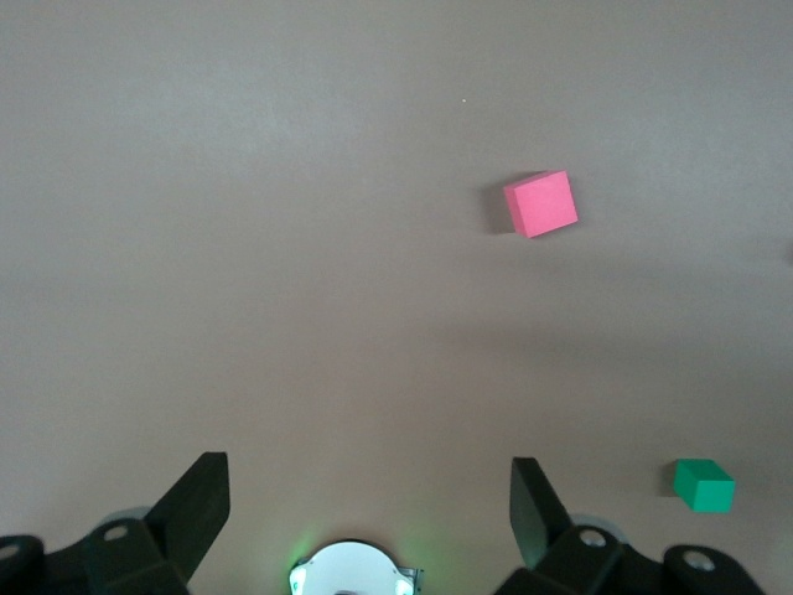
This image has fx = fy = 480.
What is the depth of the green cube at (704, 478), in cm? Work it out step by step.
Actual size: about 7.1 cm
Opposite edges: (702, 511), (706, 459)
Apparent size = sqrt((706 - 702)^2 + (511 - 459)^2) = 52 px
Depth = focal length * actual size / apparent size = 480 * 7.1 / 52 = 65.5 cm
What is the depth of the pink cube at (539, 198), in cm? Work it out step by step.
Actual size: about 6.4 cm
Opposite edges: (533, 176), (550, 231)
Apparent size = sqrt((550 - 533)^2 + (231 - 176)^2) = 58 px
Depth = focal length * actual size / apparent size = 480 * 6.4 / 58 = 53.0 cm
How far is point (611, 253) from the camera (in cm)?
60.5
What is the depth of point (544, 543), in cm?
11.7
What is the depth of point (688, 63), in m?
0.548
